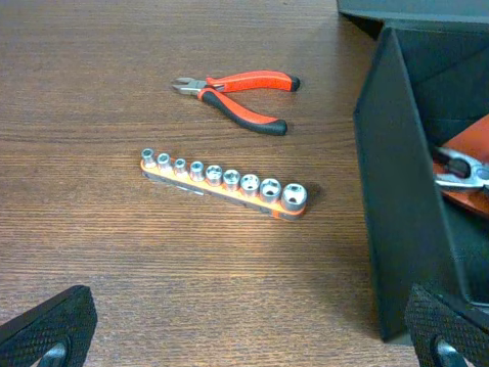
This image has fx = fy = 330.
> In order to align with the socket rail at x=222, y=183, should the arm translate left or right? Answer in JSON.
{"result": "left"}
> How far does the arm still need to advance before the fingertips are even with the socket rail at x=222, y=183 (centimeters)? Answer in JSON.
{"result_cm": 14}
